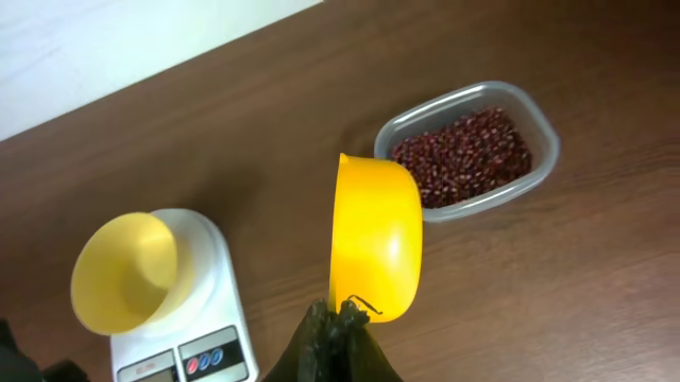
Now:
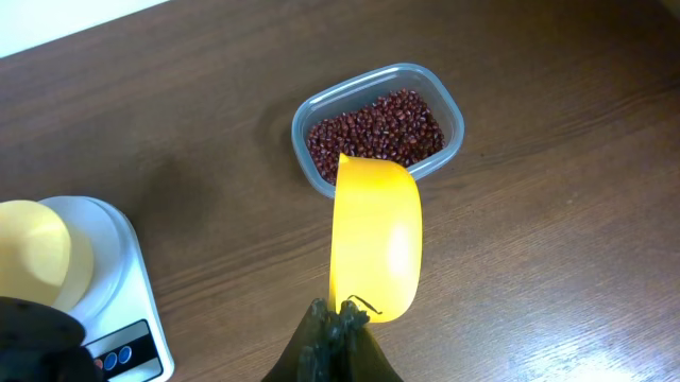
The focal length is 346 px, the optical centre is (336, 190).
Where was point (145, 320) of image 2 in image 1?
[234, 326]
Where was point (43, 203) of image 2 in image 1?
[153, 215]
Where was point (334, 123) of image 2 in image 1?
[415, 143]
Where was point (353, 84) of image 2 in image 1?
[436, 104]
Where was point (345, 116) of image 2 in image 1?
[427, 135]
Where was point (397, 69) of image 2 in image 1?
[483, 87]
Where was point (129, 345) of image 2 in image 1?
[220, 348]
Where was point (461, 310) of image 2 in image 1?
[553, 343]
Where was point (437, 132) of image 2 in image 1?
[525, 151]
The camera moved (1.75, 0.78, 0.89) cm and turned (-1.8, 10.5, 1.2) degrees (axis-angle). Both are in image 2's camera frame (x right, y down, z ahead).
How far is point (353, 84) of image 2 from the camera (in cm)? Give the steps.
In image 1: (436, 104)
Lens distortion: small
Corrected for the turn = (436, 104) rotated by (1.8, -10.5, -1.2) degrees = (369, 94)
Parallax in x = 369 − 353 = 16 px
Pixels from centre = 369 − 336 = 33 px
Depth = (focal length × move right − pixels from centre × move ahead) / parallax = (346 × 1.75 − 33 × 0.89) / 16 = (605.5 − 29.37) / 16 = 576.13 / 16 = 36.0 cm
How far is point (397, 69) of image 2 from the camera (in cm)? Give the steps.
In image 1: (483, 87)
Lens distortion: small
Corrected for the turn = (483, 87) rotated by (1.8, -10.5, -1.2) degrees = (412, 79)
Parallax in x = 412 − 397 = 15 px
Pixels from centre = 412 − 336 = 76 px
Depth = (focal length × move right − pixels from centre × move ahead) / parallax = (346 × 1.75 − 76 × 0.89) / 15 = (605.5 − 67.64) / 15 = 537.86 / 15 = 35.9 cm
